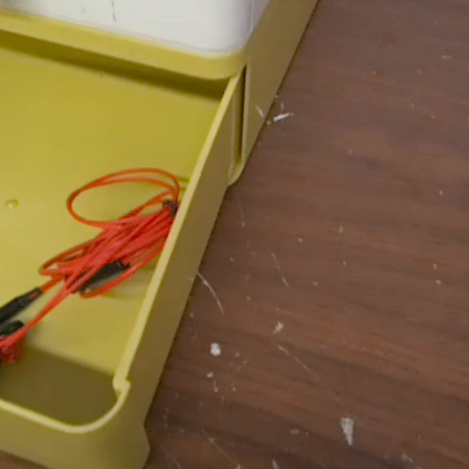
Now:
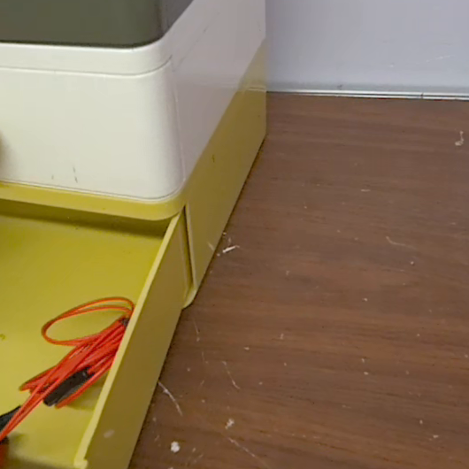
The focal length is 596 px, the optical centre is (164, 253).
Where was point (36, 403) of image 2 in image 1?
[61, 291]
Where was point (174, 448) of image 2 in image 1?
[215, 351]
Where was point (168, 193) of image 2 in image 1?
[231, 45]
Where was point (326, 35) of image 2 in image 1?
out of view
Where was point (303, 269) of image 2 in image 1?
[370, 149]
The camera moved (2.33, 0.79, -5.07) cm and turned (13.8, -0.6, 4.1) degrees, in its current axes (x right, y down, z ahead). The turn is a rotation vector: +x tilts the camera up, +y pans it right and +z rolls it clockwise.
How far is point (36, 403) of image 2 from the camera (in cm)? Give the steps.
In image 1: (61, 291)
Lens distortion: small, but non-square pixels can throw off triangulation
Depth: about 30.2 cm
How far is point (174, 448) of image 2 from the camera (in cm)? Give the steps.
In image 1: (215, 351)
Lens distortion: small, but non-square pixels can throw off triangulation
Depth: about 28.2 cm
